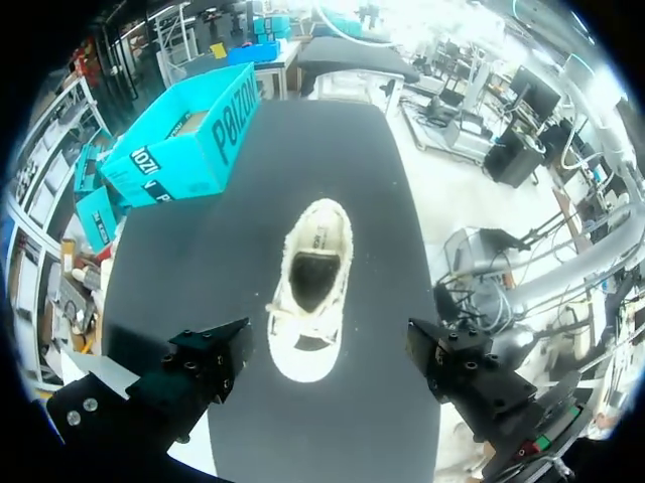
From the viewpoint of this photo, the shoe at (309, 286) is 24.3 cm away.
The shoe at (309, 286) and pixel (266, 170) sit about 28.6 cm from each other.
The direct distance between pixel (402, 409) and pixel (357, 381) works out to 9.1 cm.
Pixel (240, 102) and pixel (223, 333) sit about 52.9 cm from each other.
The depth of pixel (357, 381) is 26.0 cm.
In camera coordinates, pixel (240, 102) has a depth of 39.3 cm.
